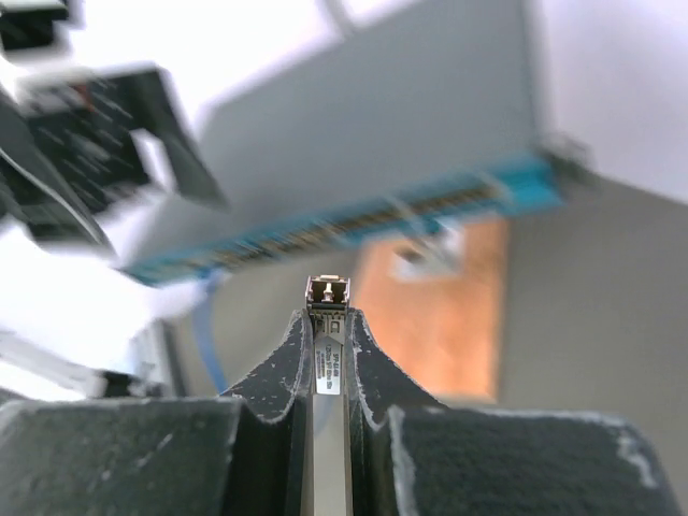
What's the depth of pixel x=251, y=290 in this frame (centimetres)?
84.2cm
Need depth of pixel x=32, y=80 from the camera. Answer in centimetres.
28.4cm
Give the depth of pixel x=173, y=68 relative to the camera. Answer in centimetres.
75.9cm
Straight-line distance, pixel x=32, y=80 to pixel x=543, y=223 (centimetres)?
58.4cm
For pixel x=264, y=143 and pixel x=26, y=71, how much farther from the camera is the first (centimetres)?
17.6cm
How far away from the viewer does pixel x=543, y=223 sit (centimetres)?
58.9cm
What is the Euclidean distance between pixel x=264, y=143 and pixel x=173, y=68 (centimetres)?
43.4cm
